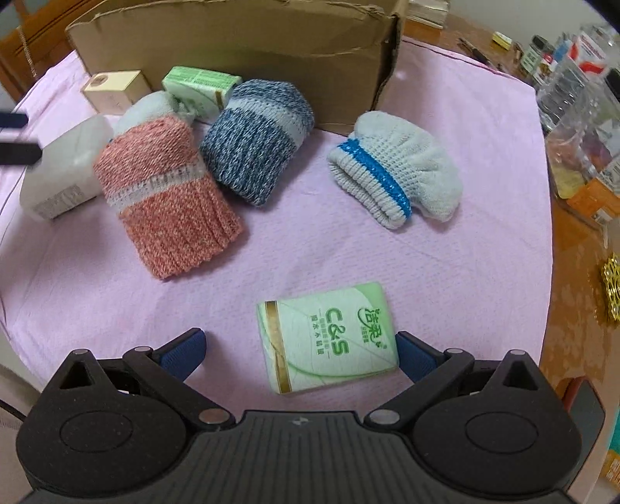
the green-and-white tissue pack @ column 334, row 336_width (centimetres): 4.4
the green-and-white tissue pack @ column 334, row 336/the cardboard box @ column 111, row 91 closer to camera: green-and-white tissue pack
